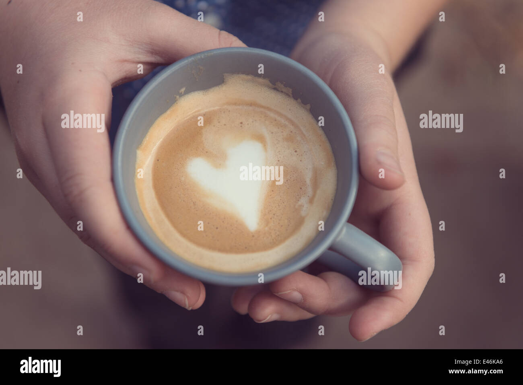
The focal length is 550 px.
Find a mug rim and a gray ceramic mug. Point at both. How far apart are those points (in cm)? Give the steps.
Mug rim: at (198, 268), depth ≈ 18.2 cm
Gray ceramic mug: at (334, 129), depth ≈ 20.6 cm
Difference across the image ≈ 6.9 cm
Depth difference = 20.6 - 18.2 = 2.4 cm
Distance = √(difference across the image² + depth difference²) = √(6.9² + 2.4²) = 7.3 cm
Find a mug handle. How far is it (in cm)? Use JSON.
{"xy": [361, 257], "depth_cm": 19.1}
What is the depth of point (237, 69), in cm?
21.3
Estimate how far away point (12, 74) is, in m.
0.23
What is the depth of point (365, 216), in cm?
25.6
